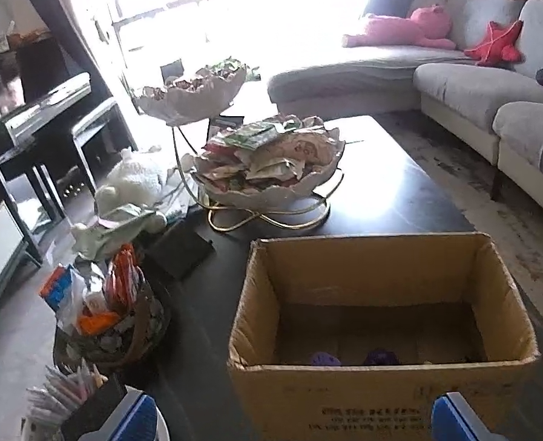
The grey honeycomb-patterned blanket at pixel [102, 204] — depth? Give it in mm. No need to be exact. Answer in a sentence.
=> I can't see the grey honeycomb-patterned blanket here.
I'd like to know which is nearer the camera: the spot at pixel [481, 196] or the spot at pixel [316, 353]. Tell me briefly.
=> Closer: the spot at pixel [316, 353]
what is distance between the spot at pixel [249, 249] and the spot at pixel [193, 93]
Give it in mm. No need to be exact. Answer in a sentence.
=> That's roughly 273 mm.
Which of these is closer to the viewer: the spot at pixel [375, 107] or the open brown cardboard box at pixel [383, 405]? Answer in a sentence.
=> The open brown cardboard box at pixel [383, 405] is the nearer one.
